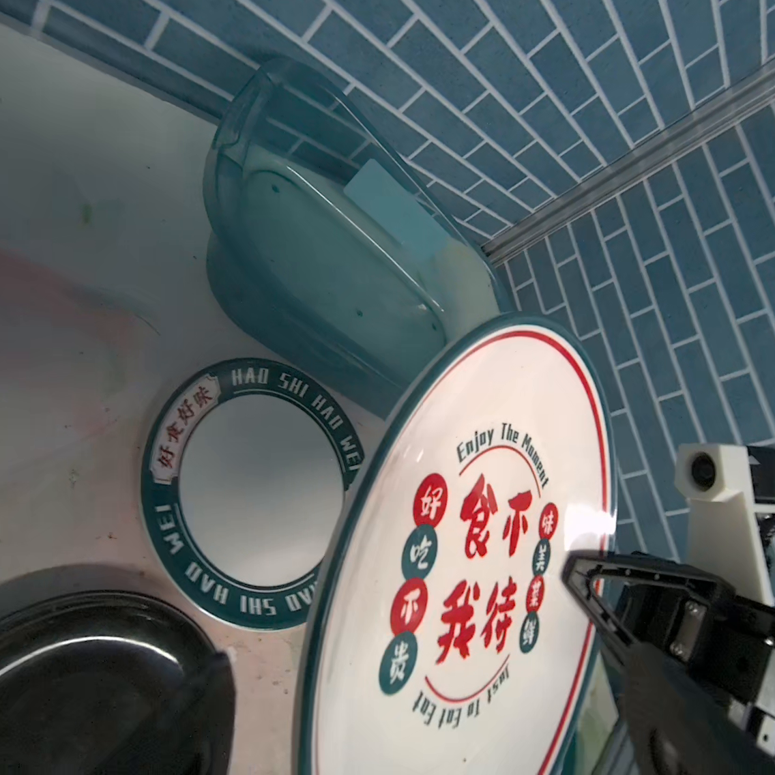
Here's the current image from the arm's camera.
Relative to the end effector, the teal plastic bin seen at [346, 273] falls on the left.
The forward offset of the white plate seen at [451, 636] from the gripper's fingertips along the tool axis is 54 mm.
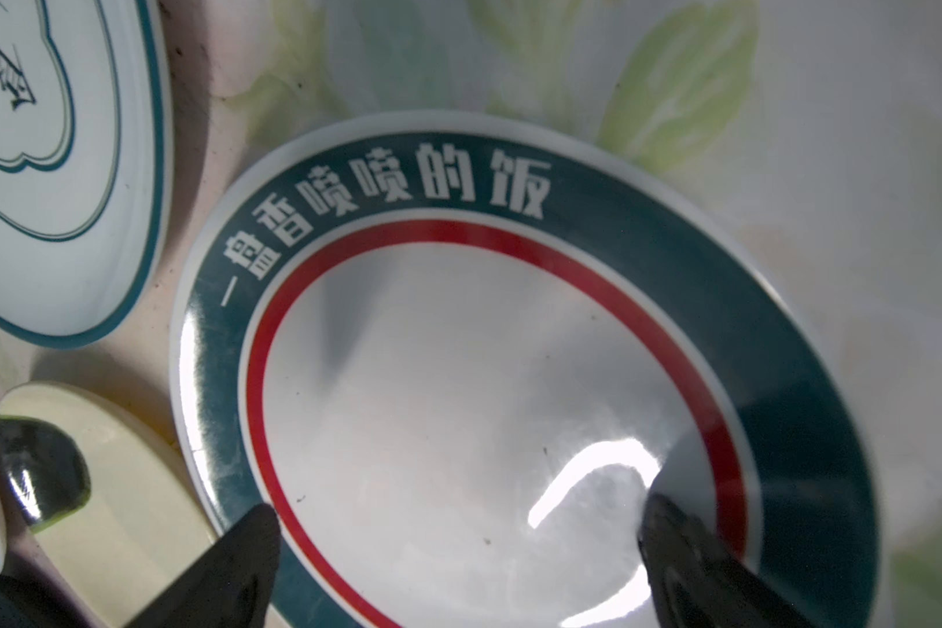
Relative to the end effector, the white plate seen at [30, 101] falls on the left.
The forward offset of the white plate seen at [30, 101] from the gripper's fingertips along the tool axis is 91 mm.
